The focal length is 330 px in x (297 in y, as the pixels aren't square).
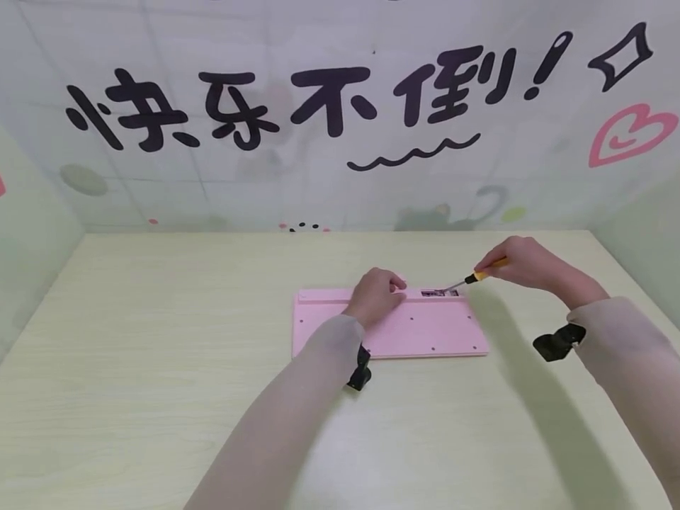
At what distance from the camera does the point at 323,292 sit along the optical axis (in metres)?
0.508

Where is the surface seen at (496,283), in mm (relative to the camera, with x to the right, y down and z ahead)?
(254, 51, 541)

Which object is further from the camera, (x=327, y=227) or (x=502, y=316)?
(x=327, y=227)

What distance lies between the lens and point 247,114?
16.50 inches

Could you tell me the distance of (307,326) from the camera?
0.478 meters

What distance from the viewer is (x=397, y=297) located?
48.7cm

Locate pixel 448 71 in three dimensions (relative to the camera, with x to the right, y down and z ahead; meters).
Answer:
(0.129, -0.241, 0.391)

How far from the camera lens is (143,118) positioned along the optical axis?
1.363 ft

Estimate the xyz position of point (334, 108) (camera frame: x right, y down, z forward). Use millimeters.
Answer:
(-7, -208, 420)

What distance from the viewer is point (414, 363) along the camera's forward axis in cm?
46.4

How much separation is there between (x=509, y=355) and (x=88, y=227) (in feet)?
2.397

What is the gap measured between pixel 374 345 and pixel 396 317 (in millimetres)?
62

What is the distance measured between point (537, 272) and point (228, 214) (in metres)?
0.478

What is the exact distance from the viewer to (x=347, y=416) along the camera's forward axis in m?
0.410

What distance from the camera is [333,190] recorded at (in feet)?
1.786

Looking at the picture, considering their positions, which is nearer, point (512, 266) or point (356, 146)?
point (512, 266)

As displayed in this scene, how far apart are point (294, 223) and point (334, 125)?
229 mm

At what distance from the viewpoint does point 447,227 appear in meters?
0.635

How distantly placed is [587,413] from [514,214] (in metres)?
0.368

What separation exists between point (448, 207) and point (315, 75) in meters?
0.343

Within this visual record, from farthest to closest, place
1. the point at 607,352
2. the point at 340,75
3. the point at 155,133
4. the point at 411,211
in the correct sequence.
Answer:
the point at 411,211 > the point at 155,133 > the point at 340,75 > the point at 607,352

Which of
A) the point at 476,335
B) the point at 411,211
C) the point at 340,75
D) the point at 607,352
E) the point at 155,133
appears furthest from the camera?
the point at 411,211

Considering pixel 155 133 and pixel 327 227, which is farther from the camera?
pixel 327 227
